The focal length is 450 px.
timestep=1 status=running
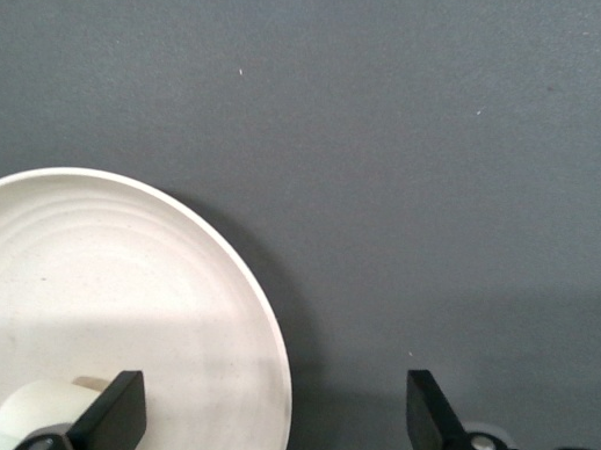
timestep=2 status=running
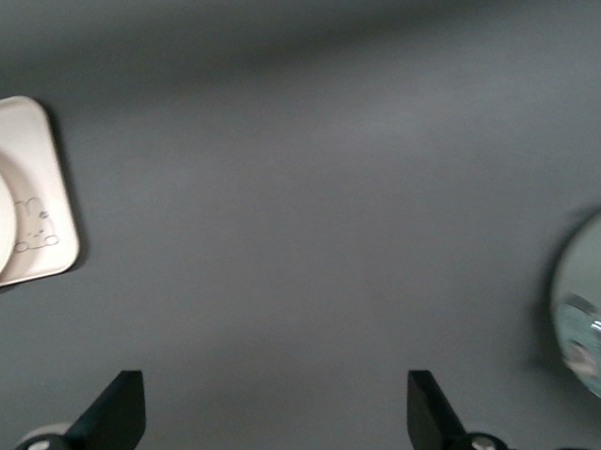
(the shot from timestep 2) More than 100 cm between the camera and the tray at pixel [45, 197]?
no
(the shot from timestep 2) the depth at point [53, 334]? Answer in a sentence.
I'd estimate 58 cm.
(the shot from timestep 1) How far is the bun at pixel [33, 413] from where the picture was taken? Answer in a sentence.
Its depth is about 21 cm.
